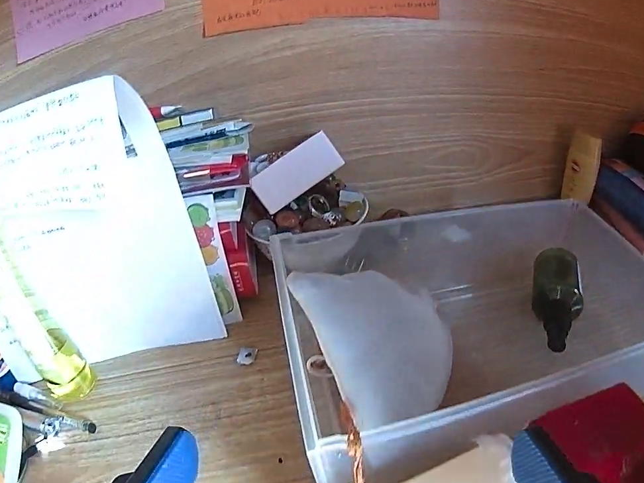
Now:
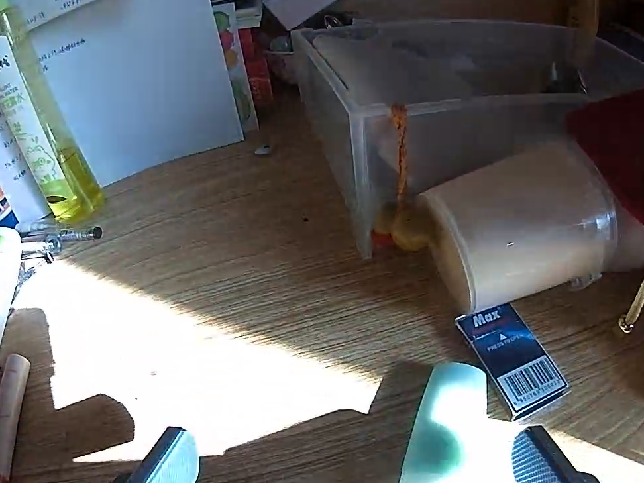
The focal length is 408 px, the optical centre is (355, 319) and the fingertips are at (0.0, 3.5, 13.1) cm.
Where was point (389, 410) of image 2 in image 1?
out of view
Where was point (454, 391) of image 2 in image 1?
out of view
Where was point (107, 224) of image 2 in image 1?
[100, 417]
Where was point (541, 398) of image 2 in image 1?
out of view
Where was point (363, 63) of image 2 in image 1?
[336, 315]
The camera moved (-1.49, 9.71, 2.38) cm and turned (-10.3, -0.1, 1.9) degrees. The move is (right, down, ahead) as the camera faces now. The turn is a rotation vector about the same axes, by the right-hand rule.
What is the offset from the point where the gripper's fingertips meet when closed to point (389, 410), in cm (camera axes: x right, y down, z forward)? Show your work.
Same point in image 1: out of view, so can't triangulate
Depth ≈ 15.0 cm
Right of the camera = (x − centre x) × depth ÷ focal length = (389 − 355) × 15.0 ÷ 408 = 1.2 cm
Down from the camera = (y − centre y) × depth ÷ focal length = (410 − 319) × 15.0 ÷ 408 = 3.3 cm
From the fingertips = (right, down, depth) − fingertips = (1.2, 3.3, 15.0) − (0.0, 3.5, 13.1) = (1.2, -0.2, 1.9) cm
Would the fingertips close on that exact spot? no
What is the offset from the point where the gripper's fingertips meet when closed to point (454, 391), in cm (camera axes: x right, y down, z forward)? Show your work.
Same point in image 1: out of view, so can't triangulate
Depth ≈ 13.6 cm
Right of the camera = (x − centre x) × depth ÷ focal length = (454 − 355) × 13.6 ÷ 408 = 3.3 cm
Down from the camera = (y − centre y) × depth ÷ focal length = (391 − 319) × 13.6 ÷ 408 = 2.4 cm
From the fingertips = (right, down, depth) − fingertips = (3.3, 2.4, 13.6) − (0.0, 3.5, 13.1) = (3.3, -1.1, 0.5) cm
Would the fingertips close on that exact spot? maybe
